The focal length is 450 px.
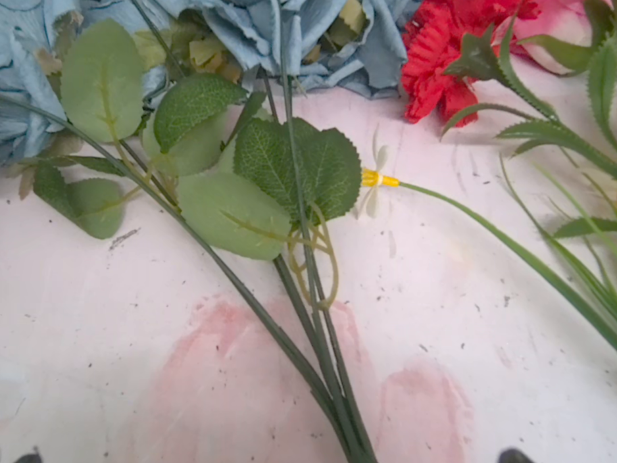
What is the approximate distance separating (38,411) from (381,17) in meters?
0.204

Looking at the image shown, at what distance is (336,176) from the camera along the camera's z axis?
0.584 feet

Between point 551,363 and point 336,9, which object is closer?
point 551,363

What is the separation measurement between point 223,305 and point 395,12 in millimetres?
149

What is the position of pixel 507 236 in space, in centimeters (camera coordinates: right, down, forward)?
(8.2, 0.2, 19.7)

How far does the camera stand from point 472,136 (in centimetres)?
23.9

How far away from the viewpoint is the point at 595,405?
168mm

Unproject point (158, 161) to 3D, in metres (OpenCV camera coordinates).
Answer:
(-0.064, -0.028, 0.186)

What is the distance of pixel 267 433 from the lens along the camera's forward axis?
0.150 meters

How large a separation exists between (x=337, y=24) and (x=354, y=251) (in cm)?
10.1

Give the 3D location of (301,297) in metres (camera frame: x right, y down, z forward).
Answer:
(-0.004, 0.023, 0.175)

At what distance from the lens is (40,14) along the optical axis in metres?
0.188

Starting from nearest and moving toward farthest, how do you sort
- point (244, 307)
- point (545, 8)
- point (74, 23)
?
point (244, 307), point (74, 23), point (545, 8)

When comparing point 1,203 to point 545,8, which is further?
point 545,8

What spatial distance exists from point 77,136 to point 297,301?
0.411 feet

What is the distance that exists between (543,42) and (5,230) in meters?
0.283

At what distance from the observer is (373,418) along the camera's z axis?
15.7 cm

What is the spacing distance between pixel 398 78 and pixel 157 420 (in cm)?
17.5

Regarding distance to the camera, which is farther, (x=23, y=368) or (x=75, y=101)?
(x=75, y=101)

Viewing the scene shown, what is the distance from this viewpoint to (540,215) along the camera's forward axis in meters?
0.214

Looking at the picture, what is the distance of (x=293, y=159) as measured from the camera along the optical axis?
17.6cm

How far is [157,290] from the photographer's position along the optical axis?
0.175m

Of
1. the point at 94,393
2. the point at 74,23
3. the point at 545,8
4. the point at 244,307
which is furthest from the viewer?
the point at 545,8
